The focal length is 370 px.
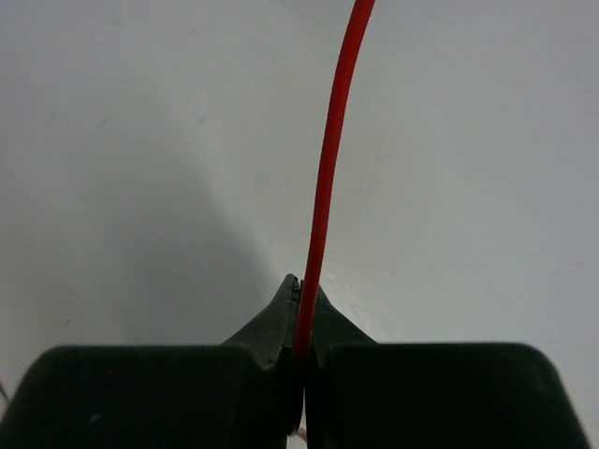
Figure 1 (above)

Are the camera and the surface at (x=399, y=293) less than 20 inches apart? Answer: Yes
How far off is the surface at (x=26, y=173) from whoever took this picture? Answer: 8.4 inches
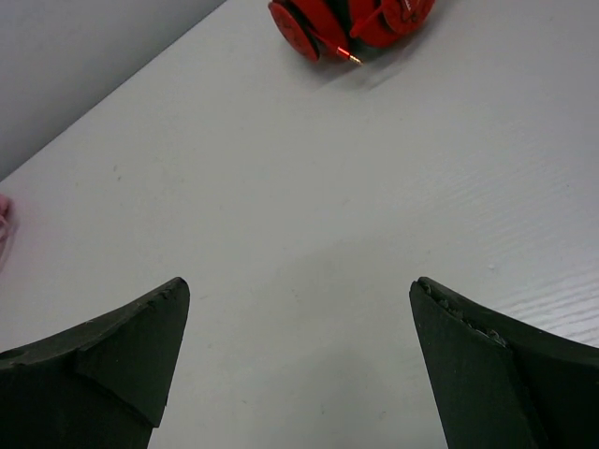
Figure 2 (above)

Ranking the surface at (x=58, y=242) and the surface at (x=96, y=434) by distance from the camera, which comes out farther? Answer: The surface at (x=58, y=242)
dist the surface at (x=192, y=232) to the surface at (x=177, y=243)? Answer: 0.8 inches
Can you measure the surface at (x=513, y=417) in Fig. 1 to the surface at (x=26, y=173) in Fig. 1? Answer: 10.3 inches
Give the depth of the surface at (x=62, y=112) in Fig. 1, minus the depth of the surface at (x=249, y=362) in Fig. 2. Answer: -2.0 inches
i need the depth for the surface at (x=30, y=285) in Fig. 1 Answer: 8.0 inches
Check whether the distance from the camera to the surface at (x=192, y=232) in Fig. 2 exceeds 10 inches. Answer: Yes
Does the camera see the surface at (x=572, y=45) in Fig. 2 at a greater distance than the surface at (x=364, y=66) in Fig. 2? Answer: No
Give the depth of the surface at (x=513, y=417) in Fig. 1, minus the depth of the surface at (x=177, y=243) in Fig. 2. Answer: -13.2 inches
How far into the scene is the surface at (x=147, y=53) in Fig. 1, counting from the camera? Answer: 9.3 inches
